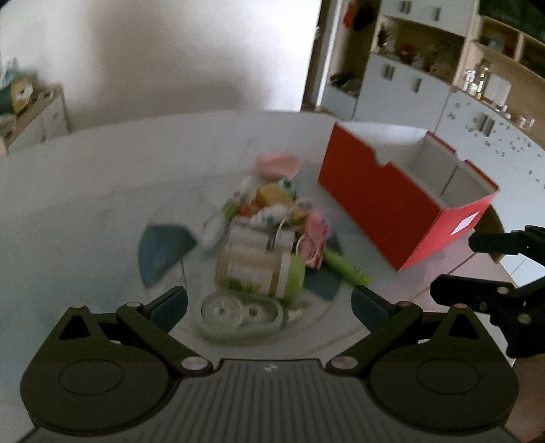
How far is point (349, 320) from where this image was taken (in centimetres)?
24.9

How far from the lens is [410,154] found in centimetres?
47.2

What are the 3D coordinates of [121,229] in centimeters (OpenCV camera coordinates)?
(-18.1, 0.4, 27.7)

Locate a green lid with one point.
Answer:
(295, 276)

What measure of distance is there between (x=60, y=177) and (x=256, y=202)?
0.354 metres

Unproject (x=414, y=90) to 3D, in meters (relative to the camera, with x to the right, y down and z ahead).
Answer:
(1.110, -1.041, 1.516)

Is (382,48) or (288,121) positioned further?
(382,48)

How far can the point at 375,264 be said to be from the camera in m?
0.322

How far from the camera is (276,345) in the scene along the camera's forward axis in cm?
22.3

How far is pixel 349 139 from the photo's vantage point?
338 millimetres

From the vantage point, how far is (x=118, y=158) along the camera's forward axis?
387 millimetres

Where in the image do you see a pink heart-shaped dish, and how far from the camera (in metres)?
[277, 164], 0.407 metres

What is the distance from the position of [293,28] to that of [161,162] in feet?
3.098

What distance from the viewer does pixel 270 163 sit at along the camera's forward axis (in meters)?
0.408

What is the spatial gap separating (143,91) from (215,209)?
3.051 feet

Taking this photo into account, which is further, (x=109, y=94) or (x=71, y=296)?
(x=109, y=94)

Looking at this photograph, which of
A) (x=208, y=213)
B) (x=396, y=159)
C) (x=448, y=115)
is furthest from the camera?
(x=448, y=115)

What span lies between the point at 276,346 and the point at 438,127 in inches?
77.18

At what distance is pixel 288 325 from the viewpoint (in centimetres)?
23.8
